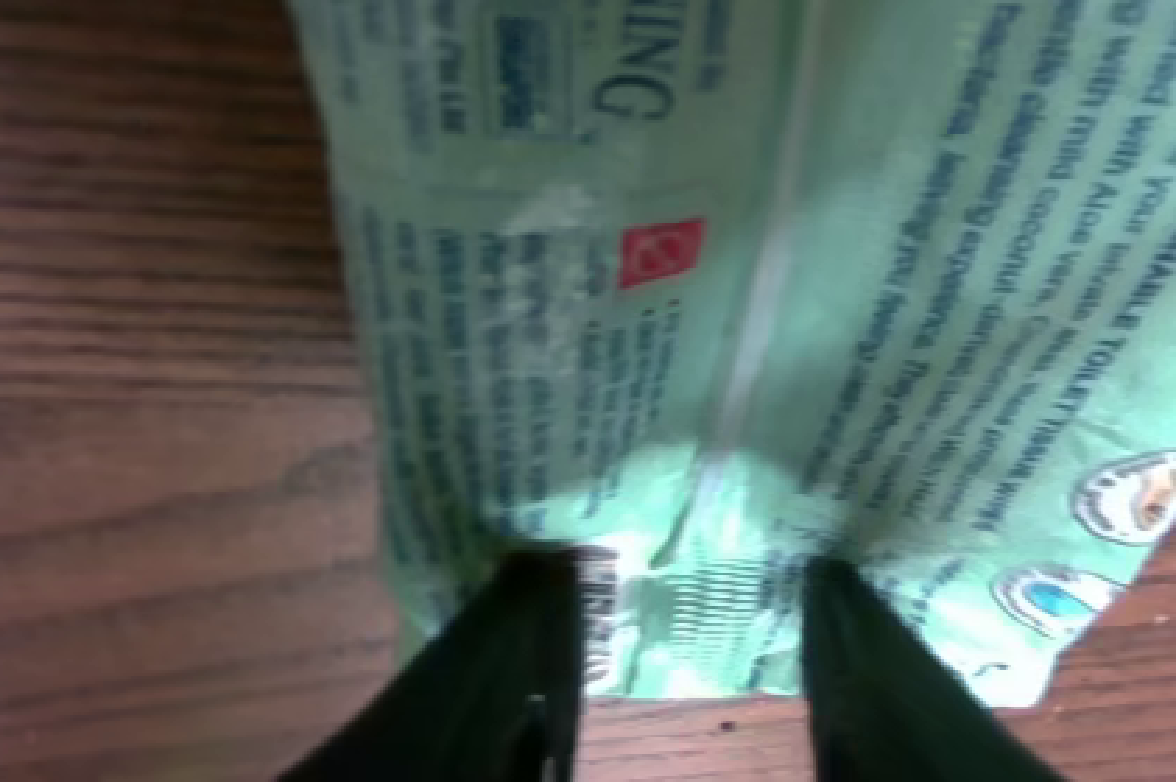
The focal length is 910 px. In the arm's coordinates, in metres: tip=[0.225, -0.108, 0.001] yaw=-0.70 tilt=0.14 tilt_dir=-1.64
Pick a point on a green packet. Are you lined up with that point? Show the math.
Green packet: at (886, 99)
Where the gripper would land: (670, 583)
Error right in the image ≈ 0.015 m
Error up in the image ≈ 0.055 m
Image right, in the arm's axes = (cos(yaw), sin(yaw)) = (cos(-0.70), sin(-0.70)) = (0.765, -0.644)
Image up, in the arm's axes = (-sin(yaw), cos(yaw)) = (0.644, 0.765)
Move = error right · image right + error up · image up = 0.015 · (0.765, -0.644) + 0.055 · (0.644, 0.765) = (0.047, 0.032) m
New position = tip + move = (0.225, -0.108) + (0.047, 0.032) = (0.272, -0.076) m
Length of the move = √(0.047² + 0.032²) = 0.057 m
Lined up (within 0.02 m)? 0.057 ≥ 0.02, so no
